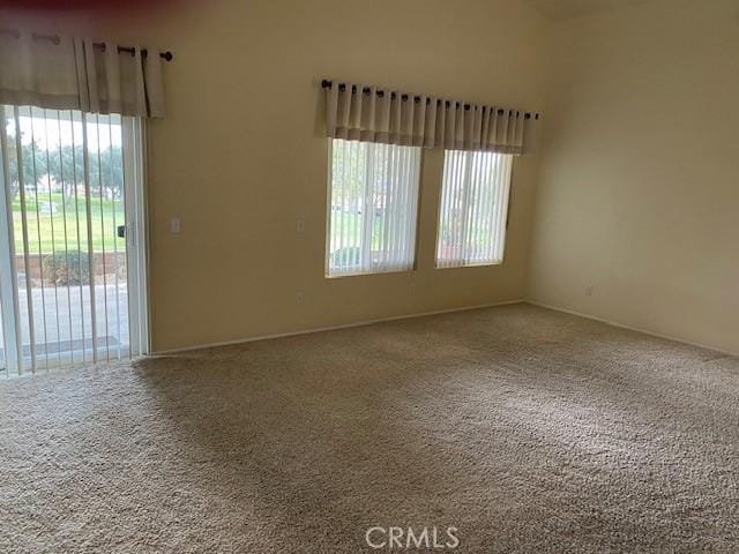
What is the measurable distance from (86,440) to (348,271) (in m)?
2.65

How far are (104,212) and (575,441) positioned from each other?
132 inches

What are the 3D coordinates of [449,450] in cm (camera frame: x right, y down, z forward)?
(43, 92, 264)

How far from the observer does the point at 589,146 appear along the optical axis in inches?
211

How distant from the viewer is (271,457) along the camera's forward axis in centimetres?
251

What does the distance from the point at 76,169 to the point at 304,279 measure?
6.37 feet

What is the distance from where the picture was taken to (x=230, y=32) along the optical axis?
3.72 metres

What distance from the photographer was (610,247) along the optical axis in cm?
525

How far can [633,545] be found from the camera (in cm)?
201

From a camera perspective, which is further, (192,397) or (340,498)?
(192,397)

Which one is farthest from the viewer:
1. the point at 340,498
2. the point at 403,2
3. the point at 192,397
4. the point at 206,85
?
the point at 403,2

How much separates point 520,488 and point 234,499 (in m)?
1.31

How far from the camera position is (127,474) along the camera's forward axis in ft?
7.61

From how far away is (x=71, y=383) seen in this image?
10.7 feet

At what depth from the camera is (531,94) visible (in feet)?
18.3

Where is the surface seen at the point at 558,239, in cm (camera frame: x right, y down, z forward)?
(219, -43, 575)

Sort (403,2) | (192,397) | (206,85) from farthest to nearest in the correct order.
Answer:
(403,2), (206,85), (192,397)

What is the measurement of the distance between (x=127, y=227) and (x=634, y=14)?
4.99 meters

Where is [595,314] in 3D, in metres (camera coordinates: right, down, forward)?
(2.48, 0.41, 5.45)

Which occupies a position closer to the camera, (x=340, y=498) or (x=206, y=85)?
(x=340, y=498)

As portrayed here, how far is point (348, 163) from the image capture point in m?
4.46

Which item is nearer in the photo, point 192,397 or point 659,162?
point 192,397

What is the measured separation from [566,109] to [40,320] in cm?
536
